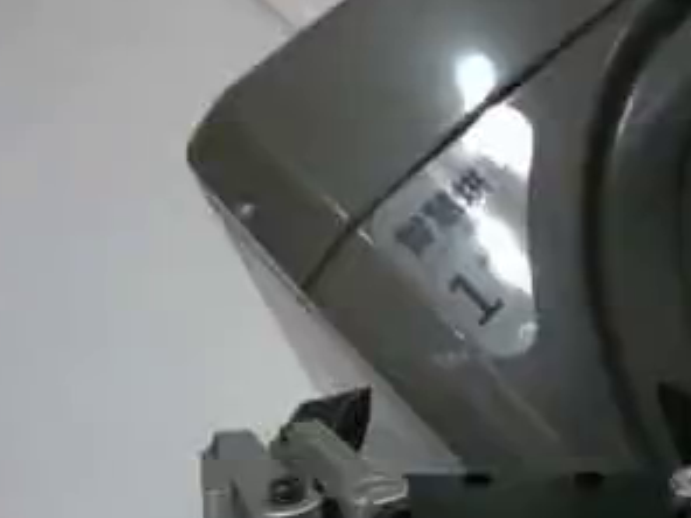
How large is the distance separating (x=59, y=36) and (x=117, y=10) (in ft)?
0.37

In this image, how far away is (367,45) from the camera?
524 millimetres

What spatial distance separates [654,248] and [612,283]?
0.04 m

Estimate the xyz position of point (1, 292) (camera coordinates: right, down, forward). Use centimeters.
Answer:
(-51.8, 5.0, 130.1)

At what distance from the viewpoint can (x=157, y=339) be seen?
4.056ft

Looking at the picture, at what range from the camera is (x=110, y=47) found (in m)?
1.48

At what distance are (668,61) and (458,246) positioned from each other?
0.654 feet

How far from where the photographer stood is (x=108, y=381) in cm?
122.1

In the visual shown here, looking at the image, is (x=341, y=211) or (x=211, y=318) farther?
(x=211, y=318)

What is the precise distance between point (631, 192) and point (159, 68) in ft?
3.77

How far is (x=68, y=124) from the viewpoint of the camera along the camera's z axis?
1420 mm

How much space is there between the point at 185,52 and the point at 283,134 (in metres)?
1.02

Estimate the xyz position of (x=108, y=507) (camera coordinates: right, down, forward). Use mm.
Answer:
(-317, 341, 1150)

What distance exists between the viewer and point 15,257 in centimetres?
132.3

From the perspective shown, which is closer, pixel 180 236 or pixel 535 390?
pixel 535 390

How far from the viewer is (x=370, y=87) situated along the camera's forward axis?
51.3 centimetres

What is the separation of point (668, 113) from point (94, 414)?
97.0 centimetres

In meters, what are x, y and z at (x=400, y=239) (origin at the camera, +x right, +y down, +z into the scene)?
(0.035, -0.012, 0.471)

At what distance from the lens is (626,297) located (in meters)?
0.44

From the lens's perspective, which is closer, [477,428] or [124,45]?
[477,428]

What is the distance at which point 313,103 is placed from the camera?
515 mm
